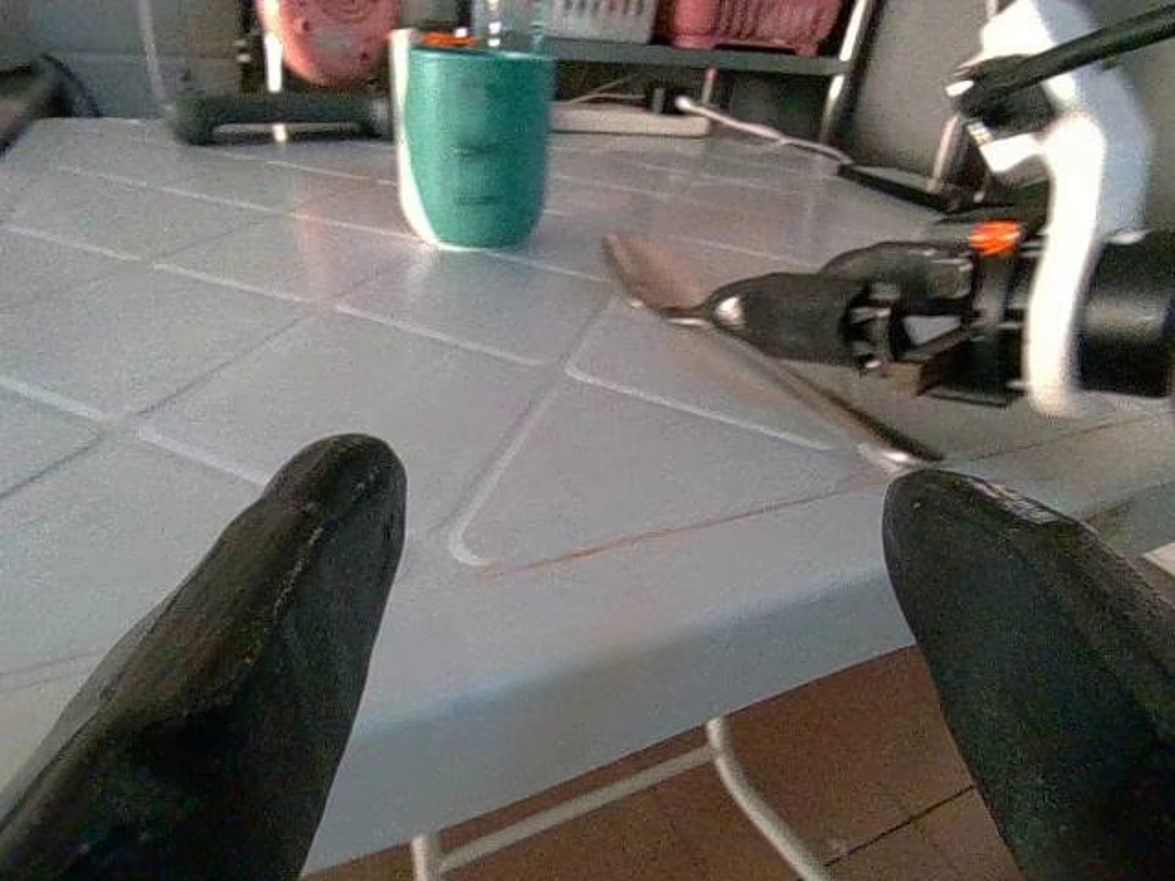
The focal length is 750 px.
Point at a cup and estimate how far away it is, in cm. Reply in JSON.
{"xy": [470, 105], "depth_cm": 35.0}
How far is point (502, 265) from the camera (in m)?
0.38
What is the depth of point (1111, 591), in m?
0.07
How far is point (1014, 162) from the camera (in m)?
0.21
